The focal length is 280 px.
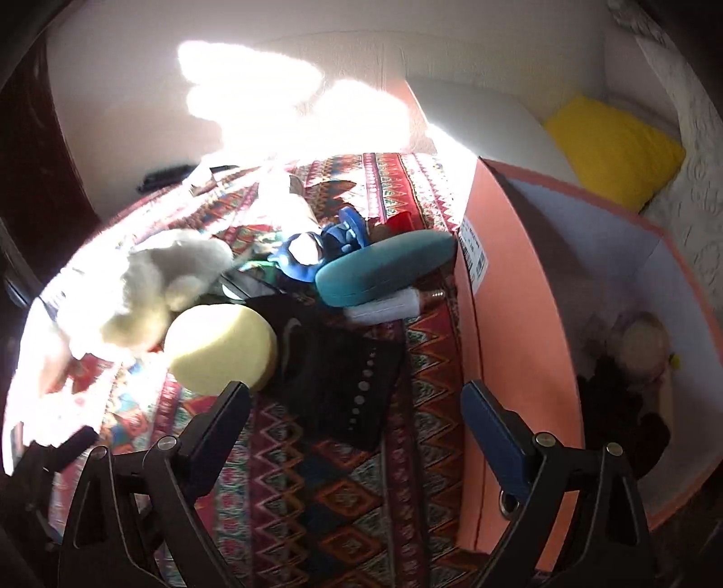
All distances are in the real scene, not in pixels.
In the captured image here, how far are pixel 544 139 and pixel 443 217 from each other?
12.32 inches

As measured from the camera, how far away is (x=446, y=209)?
0.373 meters

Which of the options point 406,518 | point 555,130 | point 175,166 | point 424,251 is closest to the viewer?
point 406,518

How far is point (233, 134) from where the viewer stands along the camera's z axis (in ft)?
1.858

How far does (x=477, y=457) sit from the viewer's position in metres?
0.154

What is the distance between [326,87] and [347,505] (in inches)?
28.73

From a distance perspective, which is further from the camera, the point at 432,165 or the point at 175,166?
the point at 175,166

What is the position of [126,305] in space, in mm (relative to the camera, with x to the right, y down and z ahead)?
(-194, -1, 177)

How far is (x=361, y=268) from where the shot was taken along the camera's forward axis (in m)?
0.233

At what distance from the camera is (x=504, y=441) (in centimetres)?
7.0

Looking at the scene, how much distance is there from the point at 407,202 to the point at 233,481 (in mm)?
402

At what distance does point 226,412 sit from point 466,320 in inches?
8.18

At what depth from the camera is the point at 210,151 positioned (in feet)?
1.947

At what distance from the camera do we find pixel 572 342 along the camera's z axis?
220mm

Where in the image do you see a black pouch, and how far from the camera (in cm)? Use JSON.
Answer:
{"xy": [335, 376], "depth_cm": 21.9}

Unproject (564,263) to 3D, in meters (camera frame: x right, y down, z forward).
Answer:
(0.262, -0.054, 0.273)

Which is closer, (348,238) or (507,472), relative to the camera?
(507,472)

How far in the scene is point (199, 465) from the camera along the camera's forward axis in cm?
6.2
